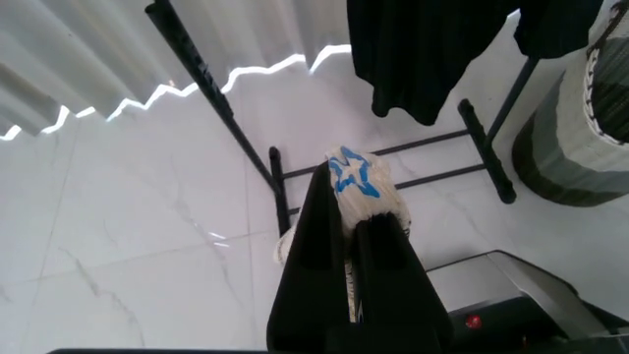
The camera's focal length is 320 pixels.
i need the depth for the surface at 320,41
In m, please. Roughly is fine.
1.3 m
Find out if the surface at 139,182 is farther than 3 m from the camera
no
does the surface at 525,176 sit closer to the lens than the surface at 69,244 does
yes
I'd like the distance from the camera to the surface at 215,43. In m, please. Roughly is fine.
1.3 m
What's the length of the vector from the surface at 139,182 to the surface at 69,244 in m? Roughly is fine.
0.3 m
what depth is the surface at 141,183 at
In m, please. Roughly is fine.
1.2 m
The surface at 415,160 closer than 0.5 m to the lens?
no
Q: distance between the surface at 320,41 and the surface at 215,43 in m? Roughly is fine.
0.4 m
